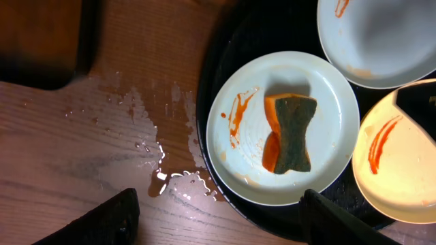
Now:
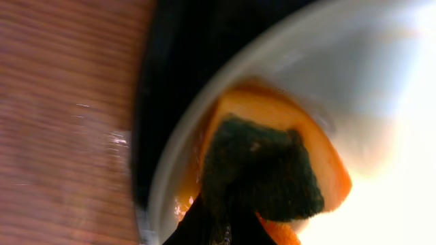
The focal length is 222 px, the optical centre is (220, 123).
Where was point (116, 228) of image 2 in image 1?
[184, 135]
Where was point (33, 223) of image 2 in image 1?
[149, 134]
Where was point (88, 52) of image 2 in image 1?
[183, 64]
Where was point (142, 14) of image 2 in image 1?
[202, 53]
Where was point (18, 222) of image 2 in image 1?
[143, 133]
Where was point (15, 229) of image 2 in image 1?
[142, 136]
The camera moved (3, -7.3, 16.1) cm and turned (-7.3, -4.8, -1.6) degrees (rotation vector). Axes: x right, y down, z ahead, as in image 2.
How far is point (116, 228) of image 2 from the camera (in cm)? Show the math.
Same point in image 1: (184, 135)
Lens distortion: small
Corrected for the turn = (184, 135) rotated by (7.3, 4.8, 1.6) degrees = (203, 106)
Parallax in y = 106 − 228 = -122 px
Pixels from centre = 106 − 123 = -17 px
Depth = (focal length × move down − pixels from centre × move ahead) ÷ parallax = (222 × (-7.3) − (-17) × 16.1) ÷ (-122) = (-1620.6 − (-273.7)) ÷ (-122) = -1346.9 ÷ (-122) = 11.0 cm
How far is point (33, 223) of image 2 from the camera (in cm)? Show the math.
Same point in image 1: (149, 134)
Lens distortion: small
Corrected for the turn = (149, 134) rotated by (7.3, 4.8, 1.6) degrees = (169, 104)
Parallax in x = 169 − 33 = 136 px
Pixels from centre = 169 − 220 = -51 px
Depth = (focal length × move right − pixels from centre × move ahead) ÷ parallax = (222 × 3 − (-51) × 16.1) ÷ 136 = (666 − (-821.1)) ÷ 136 = 1487.1 ÷ 136 = 10.9 cm
